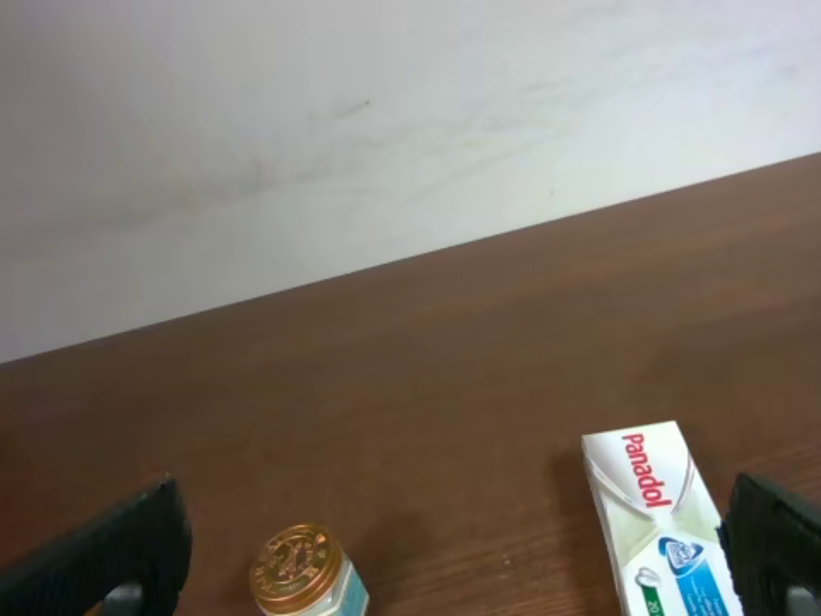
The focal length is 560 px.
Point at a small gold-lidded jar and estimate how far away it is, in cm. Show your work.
Location: (307, 574)
Opposite edges: (250, 569), (354, 569)
Span in pixels = 354 − 250 = 104 px
True span ≈ 4.5 cm
Depth = focal length × true span ÷ span in pixels = 560 × 4.5 ÷ 104 = 24.2 cm
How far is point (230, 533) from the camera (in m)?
0.336
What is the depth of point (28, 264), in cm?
61.0
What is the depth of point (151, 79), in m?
0.535
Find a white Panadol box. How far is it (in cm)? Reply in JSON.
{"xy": [655, 524], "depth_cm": 24.3}
